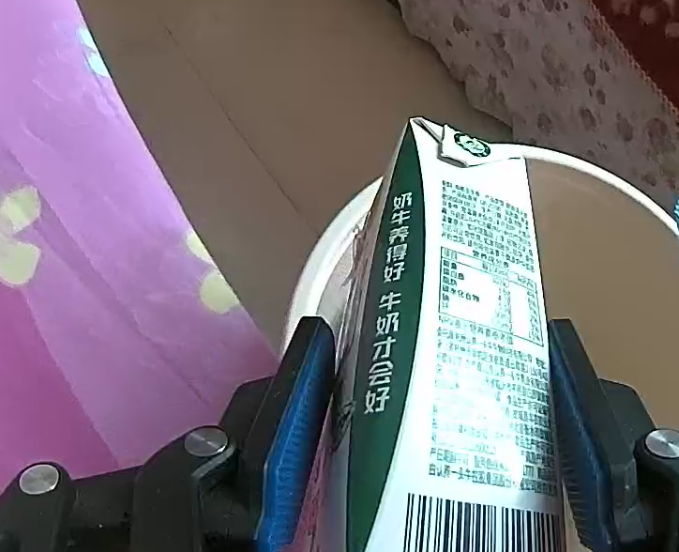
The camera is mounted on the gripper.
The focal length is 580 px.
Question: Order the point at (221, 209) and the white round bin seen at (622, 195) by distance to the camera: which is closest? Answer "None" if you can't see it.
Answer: The nearer one is the white round bin seen at (622, 195).

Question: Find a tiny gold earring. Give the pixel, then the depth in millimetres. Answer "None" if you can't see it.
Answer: None

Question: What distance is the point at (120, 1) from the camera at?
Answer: 816 mm or so.

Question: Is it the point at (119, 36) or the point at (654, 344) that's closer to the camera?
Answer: Closer: the point at (654, 344)

